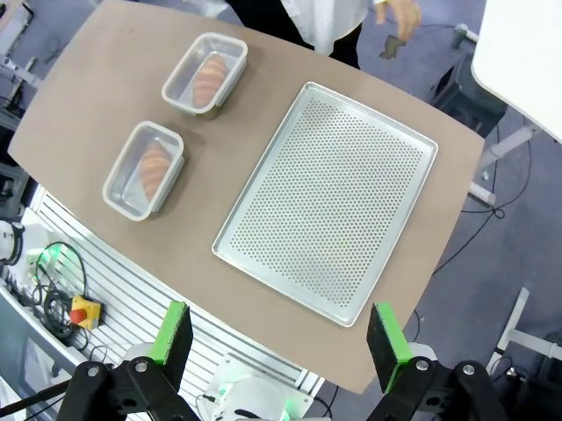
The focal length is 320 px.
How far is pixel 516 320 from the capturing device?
4.261 ft

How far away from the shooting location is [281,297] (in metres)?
0.593

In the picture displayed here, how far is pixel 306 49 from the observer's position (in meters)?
0.654

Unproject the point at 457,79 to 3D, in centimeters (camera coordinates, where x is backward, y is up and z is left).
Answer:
(-109.4, 56.6, -72.0)

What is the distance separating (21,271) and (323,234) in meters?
0.864

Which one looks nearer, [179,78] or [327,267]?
[327,267]

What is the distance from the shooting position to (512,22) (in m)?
0.623

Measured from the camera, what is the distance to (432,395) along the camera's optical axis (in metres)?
0.083

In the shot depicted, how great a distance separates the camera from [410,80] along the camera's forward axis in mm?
1555

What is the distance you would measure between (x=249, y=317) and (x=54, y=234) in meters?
0.697

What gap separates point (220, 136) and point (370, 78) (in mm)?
345

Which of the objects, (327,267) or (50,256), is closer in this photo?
(327,267)

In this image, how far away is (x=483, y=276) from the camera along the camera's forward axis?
137.8cm

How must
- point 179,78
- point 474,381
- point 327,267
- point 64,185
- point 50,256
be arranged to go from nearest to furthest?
point 474,381 < point 327,267 < point 179,78 < point 64,185 < point 50,256

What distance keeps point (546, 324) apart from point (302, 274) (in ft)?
5.581

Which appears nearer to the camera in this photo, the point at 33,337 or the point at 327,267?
the point at 327,267

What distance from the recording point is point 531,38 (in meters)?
0.612

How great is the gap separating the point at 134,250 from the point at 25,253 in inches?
16.97

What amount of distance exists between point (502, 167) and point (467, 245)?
485 millimetres

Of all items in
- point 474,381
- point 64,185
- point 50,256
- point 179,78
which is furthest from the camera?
point 50,256

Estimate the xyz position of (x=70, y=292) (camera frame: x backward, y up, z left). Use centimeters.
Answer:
(-78.4, -22.5, 62.6)

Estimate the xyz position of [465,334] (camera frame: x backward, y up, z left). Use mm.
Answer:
(-1353, -596, -928)

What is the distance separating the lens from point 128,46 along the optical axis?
71.2 centimetres
